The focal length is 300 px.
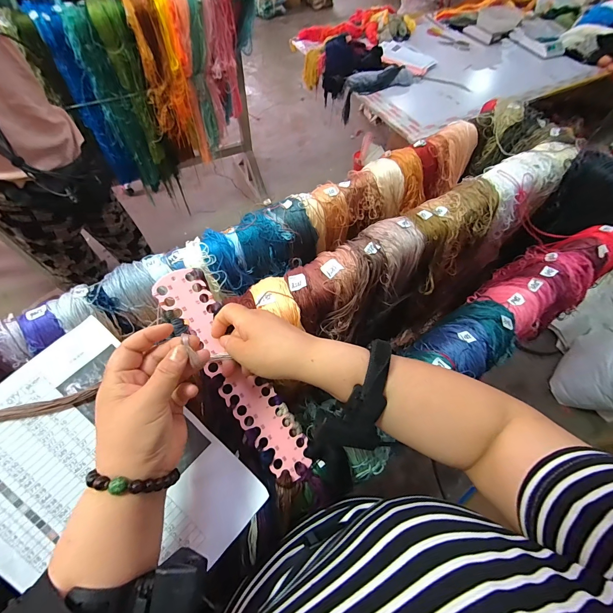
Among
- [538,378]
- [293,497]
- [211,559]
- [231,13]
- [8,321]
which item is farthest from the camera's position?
[538,378]

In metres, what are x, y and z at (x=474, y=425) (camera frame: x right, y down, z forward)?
(0.158, 0.112, 0.282)

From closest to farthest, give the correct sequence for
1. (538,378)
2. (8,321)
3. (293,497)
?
(293,497) < (8,321) < (538,378)

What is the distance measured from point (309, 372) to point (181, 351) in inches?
4.90

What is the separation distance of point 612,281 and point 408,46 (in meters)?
1.994

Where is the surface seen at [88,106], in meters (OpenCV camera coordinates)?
(-0.861, -0.792, 1.185)

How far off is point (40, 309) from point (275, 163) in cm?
221.4

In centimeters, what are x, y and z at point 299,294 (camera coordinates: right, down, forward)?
(-1.0, -1.7, 42.2)

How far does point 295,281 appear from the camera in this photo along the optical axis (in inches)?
16.79

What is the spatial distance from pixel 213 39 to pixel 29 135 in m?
0.884

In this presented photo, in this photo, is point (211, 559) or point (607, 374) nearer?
point (211, 559)

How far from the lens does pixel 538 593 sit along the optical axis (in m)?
0.179

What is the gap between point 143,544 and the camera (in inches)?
9.22

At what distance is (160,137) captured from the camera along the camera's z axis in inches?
55.55

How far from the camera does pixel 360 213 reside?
644mm

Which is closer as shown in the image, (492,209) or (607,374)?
(492,209)

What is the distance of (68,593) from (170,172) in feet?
5.827

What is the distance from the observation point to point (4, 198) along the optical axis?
0.811m

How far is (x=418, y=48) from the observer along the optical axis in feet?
6.871

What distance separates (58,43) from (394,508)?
1.618 m

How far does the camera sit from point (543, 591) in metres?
0.179

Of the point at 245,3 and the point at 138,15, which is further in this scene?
the point at 245,3

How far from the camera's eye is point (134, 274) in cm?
48.3
